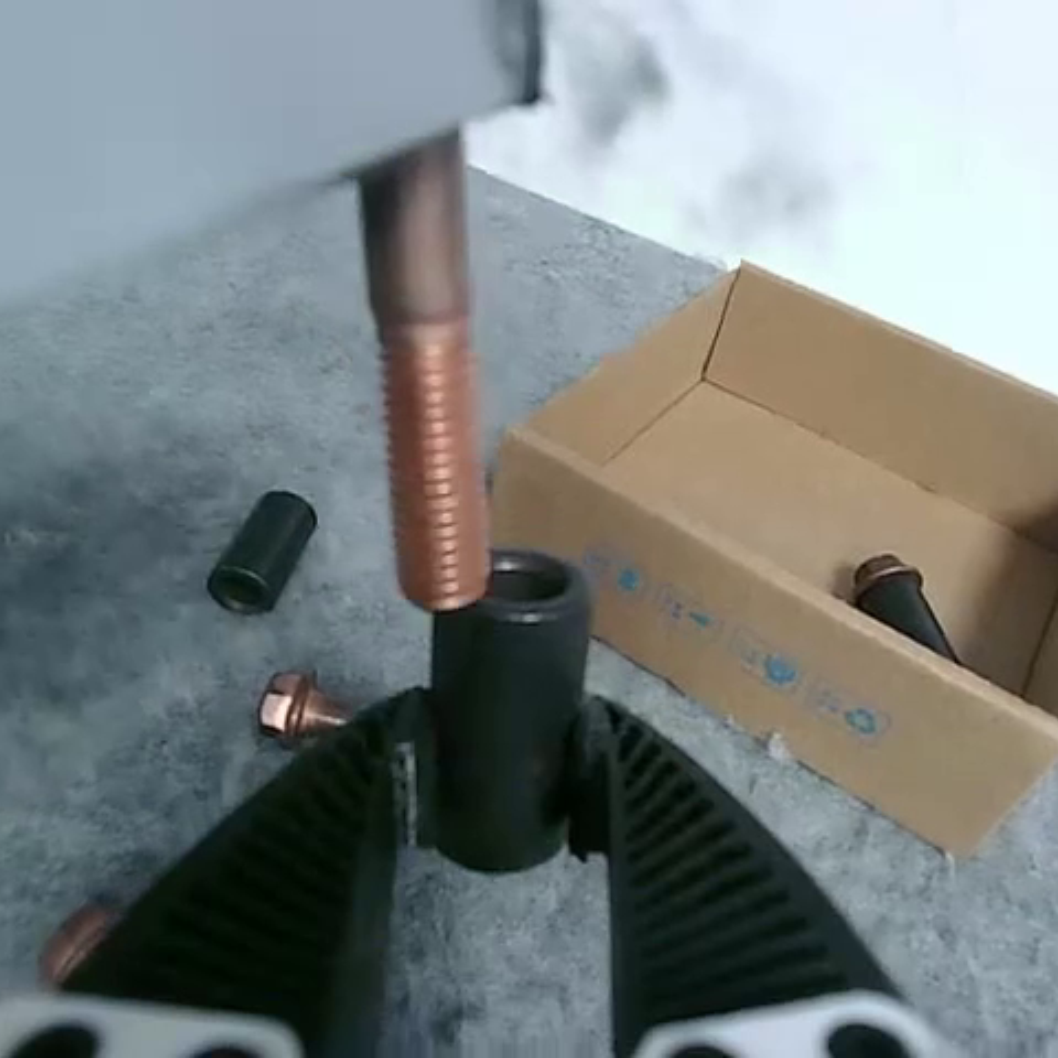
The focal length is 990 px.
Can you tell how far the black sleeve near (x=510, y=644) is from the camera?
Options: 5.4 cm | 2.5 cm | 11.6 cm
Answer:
11.6 cm
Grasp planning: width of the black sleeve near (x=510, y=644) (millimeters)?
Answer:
19 mm.
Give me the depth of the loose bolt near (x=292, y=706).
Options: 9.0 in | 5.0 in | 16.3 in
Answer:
9.0 in
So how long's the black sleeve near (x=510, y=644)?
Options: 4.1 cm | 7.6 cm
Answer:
4.1 cm
